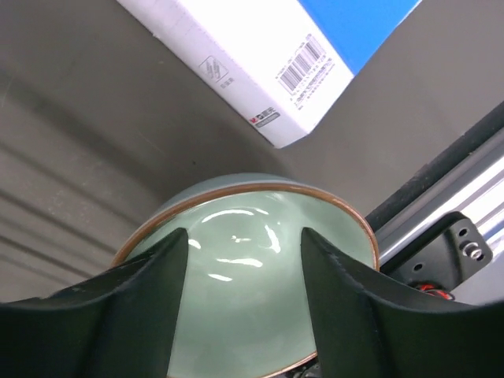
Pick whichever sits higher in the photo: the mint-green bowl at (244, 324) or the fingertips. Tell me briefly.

The fingertips are higher in the photo.

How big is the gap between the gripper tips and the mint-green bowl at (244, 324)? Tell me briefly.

Distance from the claw tips to the mint-green bowl at (244, 324) is estimated at 55 mm.

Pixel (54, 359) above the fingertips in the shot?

No.

